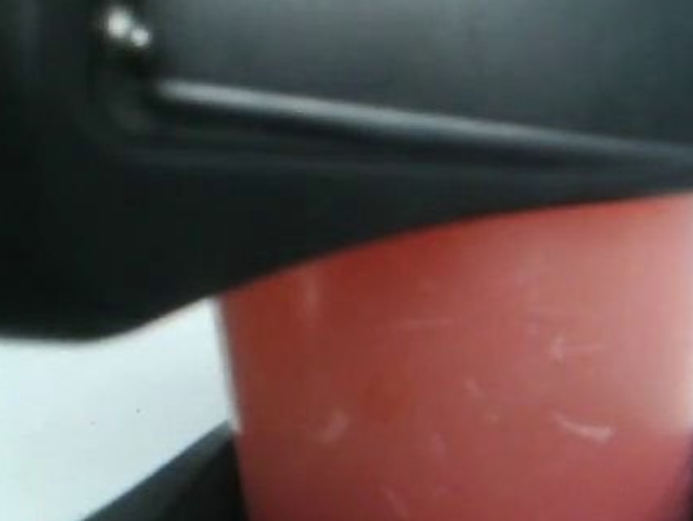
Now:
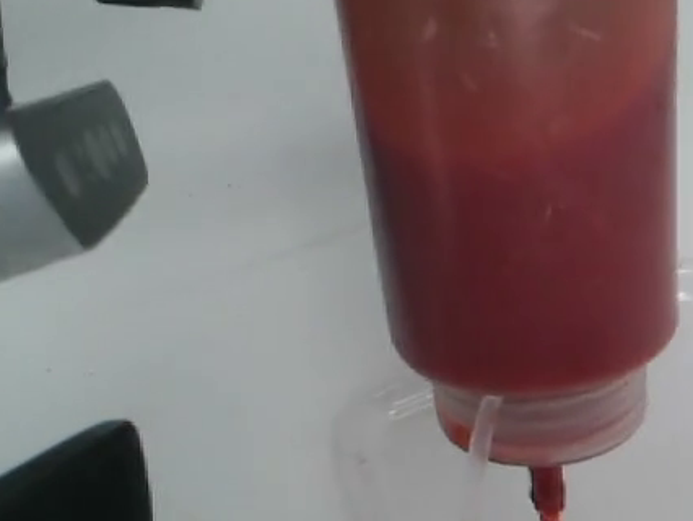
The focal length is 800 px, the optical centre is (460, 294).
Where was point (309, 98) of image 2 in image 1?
hidden
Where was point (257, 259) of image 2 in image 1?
hidden
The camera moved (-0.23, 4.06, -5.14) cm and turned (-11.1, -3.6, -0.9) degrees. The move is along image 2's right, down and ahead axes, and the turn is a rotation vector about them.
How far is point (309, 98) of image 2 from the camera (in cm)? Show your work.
Match in image 1: hidden, so can't triangulate
Depth: about 48.2 cm
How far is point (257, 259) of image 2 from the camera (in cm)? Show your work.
Match in image 1: hidden, so can't triangulate
Depth: about 41.8 cm
